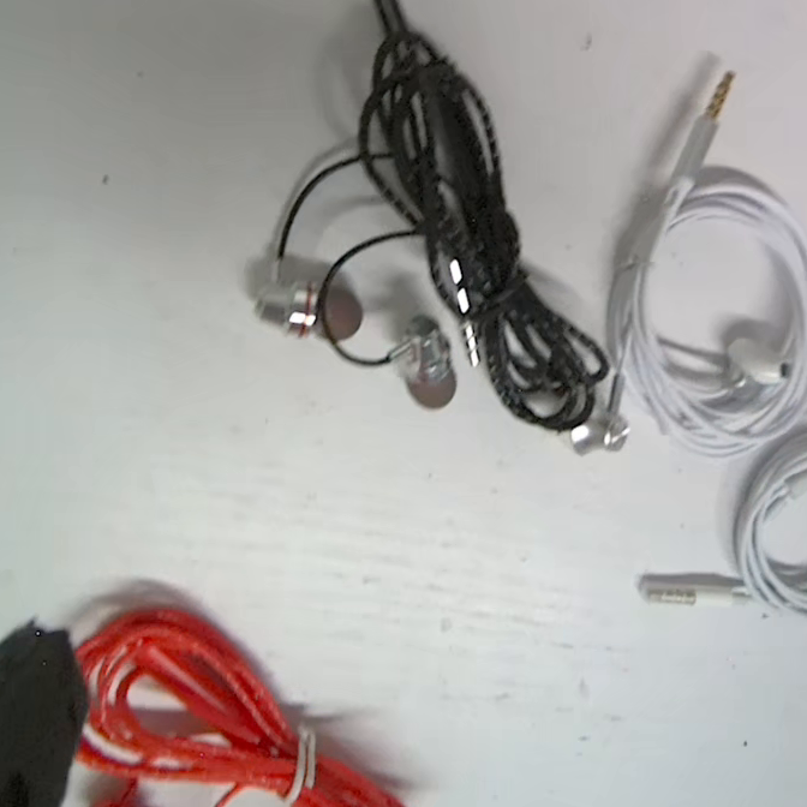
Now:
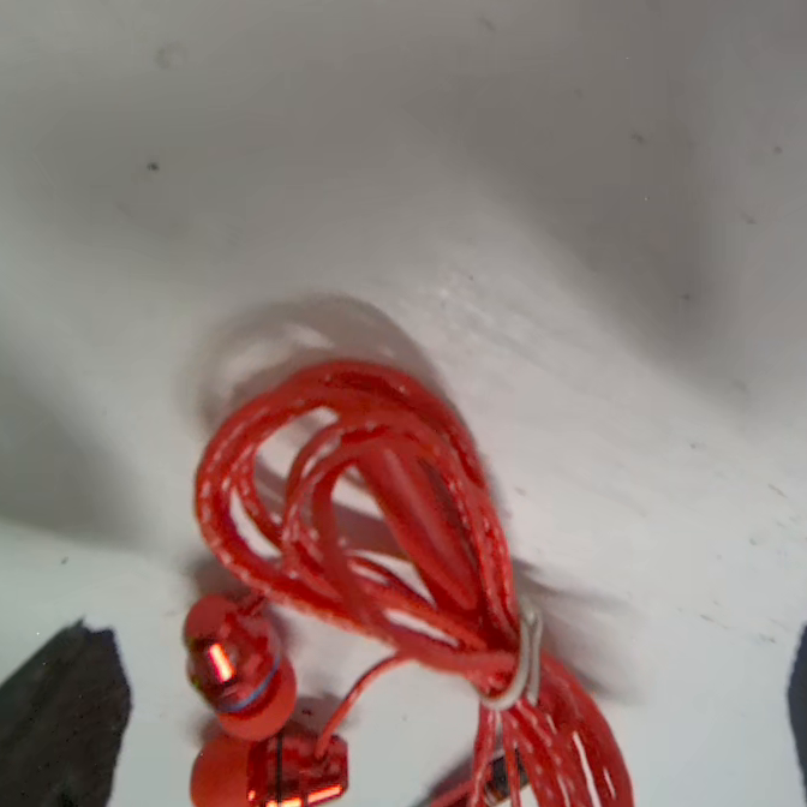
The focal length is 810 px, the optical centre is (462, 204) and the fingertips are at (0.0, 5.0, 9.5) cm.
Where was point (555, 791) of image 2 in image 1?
out of view
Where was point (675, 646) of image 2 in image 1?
[435, 727]
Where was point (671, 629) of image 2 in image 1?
[425, 715]
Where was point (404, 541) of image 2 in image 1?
[201, 716]
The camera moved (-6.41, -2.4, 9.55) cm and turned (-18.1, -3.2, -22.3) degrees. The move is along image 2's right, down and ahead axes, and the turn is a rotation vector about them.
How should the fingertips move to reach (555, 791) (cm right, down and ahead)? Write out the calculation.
Match in image 1: out of view, so can't triangulate
Estimated depth ~ 12.4 cm
Right of the camera ~ 1.4 cm
Down from the camera ~ 8.4 cm
Offset = (right, down, depth) - fingertips = (1.4, 8.4, 12.4) - (0.0, 5.0, 9.5) = (1.4, 3.4, 2.9) cm
Would the fingertips close on that exact spot? no
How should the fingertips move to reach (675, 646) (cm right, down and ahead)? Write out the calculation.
Match in image 1: (435, 727)
Lens distortion: small
With the camera's turn undone = (435, 727) rotated by (18.1, 3.2, 22.3) degrees = (355, 388)
Parallax in x = 355 - 675 = -320 px
Pixels from centre = 355 - 462 = -107 px
Depth = (focal length * move right - pixels from centre * move ahead) / parallax = (810 * (-6.41) - (-107) * 9.55) / (-320) = (-5192.1 - (-1021.85)) / (-320) = -4170.25 / (-320) = 13.0 cm
Right of the camera ~ 3.4 cm
Down from the camera ~ 6.7 cm
Offset = (right, down, depth) - fingertips = (3.4, 6.7, 13.0) - (0.0, 5.0, 9.5) = (3.4, 1.7, 3.5) cm
Would the fingertips close on that exact spot? no
